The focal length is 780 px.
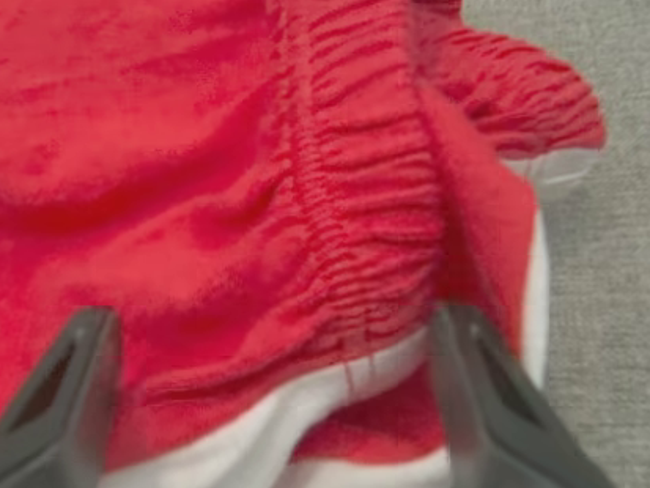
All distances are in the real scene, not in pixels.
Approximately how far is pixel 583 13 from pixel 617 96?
2.9 centimetres

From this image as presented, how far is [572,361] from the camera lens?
13.0cm

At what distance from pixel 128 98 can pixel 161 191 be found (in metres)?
0.019

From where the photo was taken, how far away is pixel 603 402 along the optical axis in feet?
0.408

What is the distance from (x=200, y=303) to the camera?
11.5 cm

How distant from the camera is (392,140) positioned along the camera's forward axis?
0.114 m

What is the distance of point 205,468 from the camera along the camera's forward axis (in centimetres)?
11.1

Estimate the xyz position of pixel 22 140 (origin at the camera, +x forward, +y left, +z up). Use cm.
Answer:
(13.2, 5.3, 1.8)

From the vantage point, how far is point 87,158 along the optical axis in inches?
5.03

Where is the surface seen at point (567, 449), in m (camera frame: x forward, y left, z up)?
(0.084, -0.025, -0.022)

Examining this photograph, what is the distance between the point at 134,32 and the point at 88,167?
1.05 inches

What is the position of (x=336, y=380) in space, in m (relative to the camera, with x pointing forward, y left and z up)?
(0.115, -0.001, -0.020)

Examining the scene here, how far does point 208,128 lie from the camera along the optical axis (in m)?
0.124

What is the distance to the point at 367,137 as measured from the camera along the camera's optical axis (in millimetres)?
115

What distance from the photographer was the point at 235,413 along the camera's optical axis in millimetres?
113

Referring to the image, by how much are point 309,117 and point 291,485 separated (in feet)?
0.184

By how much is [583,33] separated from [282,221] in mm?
97

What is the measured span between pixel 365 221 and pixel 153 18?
0.183 ft
